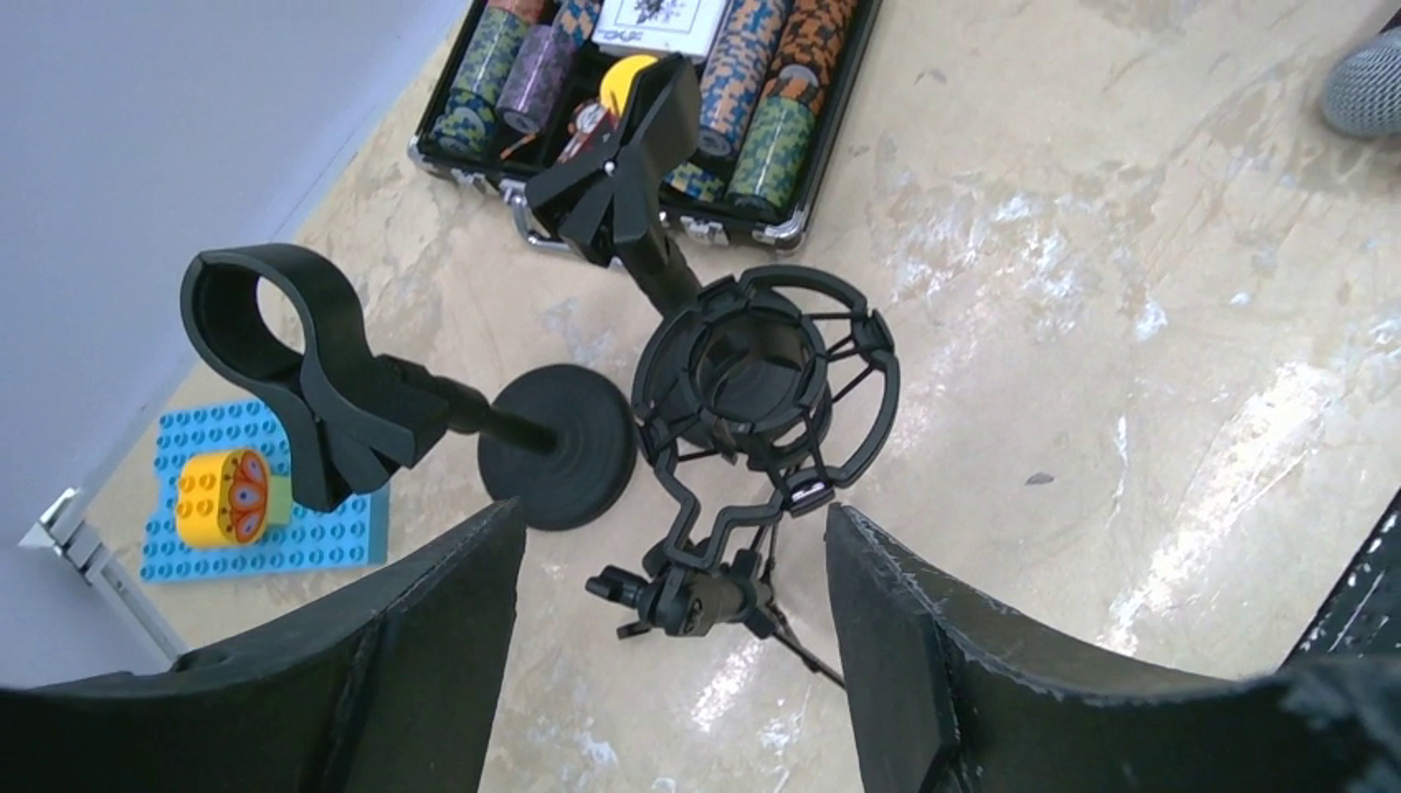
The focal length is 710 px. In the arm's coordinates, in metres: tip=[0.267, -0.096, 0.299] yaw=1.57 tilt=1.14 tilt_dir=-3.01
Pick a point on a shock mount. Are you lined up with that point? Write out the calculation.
Shock mount: at (764, 389)
Spot straight below the gripper: (828, 572)
Offset right in the image ≈ -0.002 m
Offset up in the image ≈ 0.060 m
Image right, in the arm's axes = (cos(yaw), sin(yaw)) = (cos(1.57), sin(1.57)) = (0.001, 1.000)
Image up, in the arm's axes = (-sin(yaw), cos(yaw)) = (-1.000, 0.001)
Move = offset right · image right + offset up · image up = -0.002 · (0.001, 1.000) + 0.060 · (-1.000, 0.001) = (-0.060, -0.002) m
New position = tip + move = (0.267, -0.096) + (-0.060, -0.002) = (0.207, -0.098) m
Distance to move = √((-0.060)² + (-0.002)²) = 0.060 m
Lined up (within 0.02 m)? 0.060 ≥ 0.02, so no
